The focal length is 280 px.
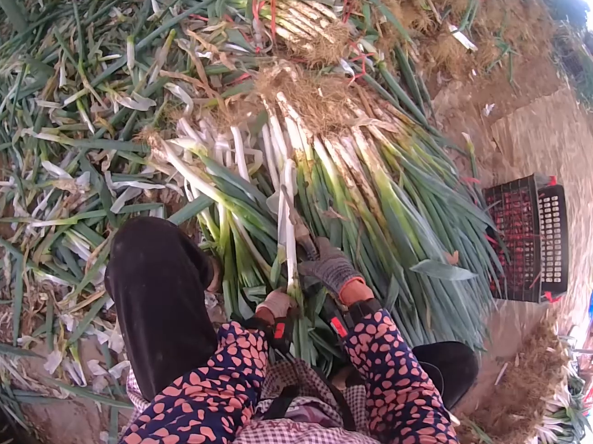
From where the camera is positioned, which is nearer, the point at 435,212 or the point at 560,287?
the point at 435,212

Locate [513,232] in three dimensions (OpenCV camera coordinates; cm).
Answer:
(103.0, 5.9, 104.1)

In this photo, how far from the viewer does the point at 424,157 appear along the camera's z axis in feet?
2.600

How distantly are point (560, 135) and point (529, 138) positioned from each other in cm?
80.7

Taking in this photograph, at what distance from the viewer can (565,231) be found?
827 millimetres

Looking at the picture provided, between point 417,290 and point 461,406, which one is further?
point 461,406

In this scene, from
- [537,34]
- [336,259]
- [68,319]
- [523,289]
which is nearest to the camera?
[336,259]

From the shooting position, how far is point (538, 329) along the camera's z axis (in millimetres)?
1129

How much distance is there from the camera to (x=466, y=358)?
428 mm

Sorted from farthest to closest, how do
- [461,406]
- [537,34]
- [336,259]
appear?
1. [537,34]
2. [461,406]
3. [336,259]

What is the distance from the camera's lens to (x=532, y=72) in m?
1.606

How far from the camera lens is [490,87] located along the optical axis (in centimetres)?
118.2

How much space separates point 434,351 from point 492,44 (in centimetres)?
147.9

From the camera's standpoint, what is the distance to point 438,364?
16.99 inches

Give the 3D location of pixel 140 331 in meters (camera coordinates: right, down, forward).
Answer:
(-0.189, 0.133, 0.283)

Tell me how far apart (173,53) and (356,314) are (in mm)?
837

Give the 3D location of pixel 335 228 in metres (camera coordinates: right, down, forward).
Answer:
(0.086, 0.015, 0.624)

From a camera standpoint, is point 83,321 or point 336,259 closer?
point 336,259

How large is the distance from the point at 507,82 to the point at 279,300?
6.346ft

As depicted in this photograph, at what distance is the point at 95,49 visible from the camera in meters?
0.581

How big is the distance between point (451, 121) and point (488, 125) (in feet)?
0.979

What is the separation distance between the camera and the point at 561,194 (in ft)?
2.712

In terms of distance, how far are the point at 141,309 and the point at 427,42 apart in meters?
1.262
